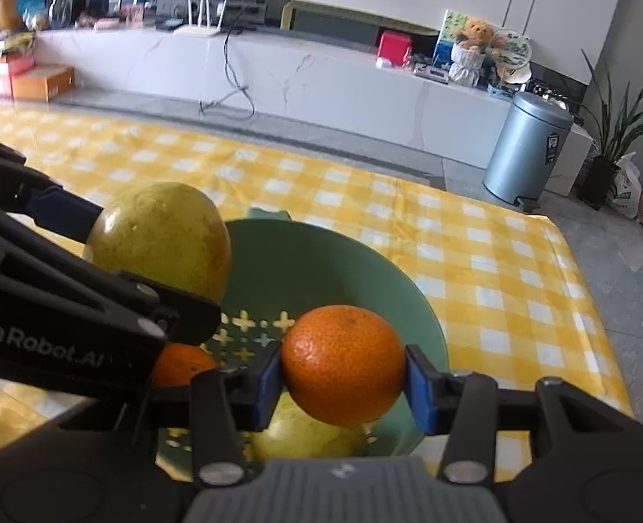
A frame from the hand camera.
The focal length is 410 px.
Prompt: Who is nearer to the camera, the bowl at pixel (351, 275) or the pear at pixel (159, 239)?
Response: the pear

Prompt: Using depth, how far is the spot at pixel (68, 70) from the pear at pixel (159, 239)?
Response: 2.24 meters

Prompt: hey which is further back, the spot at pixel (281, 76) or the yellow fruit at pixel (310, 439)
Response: the spot at pixel (281, 76)

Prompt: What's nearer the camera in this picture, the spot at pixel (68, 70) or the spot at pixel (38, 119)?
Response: the spot at pixel (38, 119)

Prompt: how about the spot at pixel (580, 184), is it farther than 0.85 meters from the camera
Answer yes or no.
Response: yes

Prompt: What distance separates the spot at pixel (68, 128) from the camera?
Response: 0.55 meters

